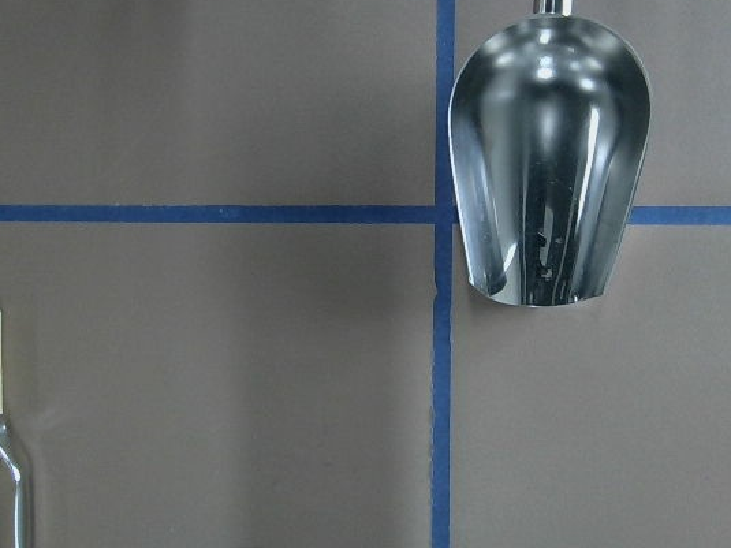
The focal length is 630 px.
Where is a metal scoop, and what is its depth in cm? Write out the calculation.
Location: (548, 159)
Edges: (450, 99), (649, 99)
Apparent size = 649 − 450 = 199 px
Actual size ≈ 9.4 cm
Depth = focal length × actual size ÷ apparent size = 630 × 9.4 ÷ 199 = 29.8 cm
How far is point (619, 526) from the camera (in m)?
0.338
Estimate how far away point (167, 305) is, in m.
0.364
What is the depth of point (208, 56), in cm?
36.6
